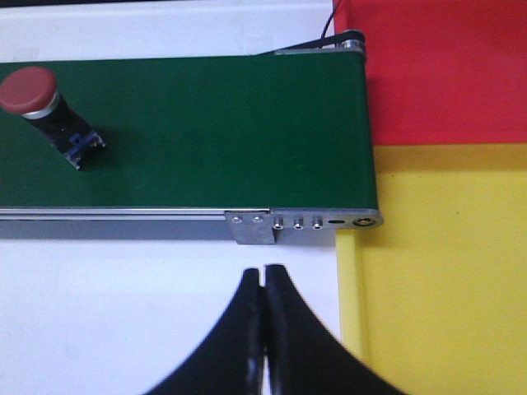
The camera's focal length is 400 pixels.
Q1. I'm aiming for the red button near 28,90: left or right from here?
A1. Left.

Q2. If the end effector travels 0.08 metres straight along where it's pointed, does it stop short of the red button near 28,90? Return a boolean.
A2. True

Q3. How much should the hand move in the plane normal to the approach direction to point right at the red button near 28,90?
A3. Left: 0.153 metres, up: 0.038 metres.

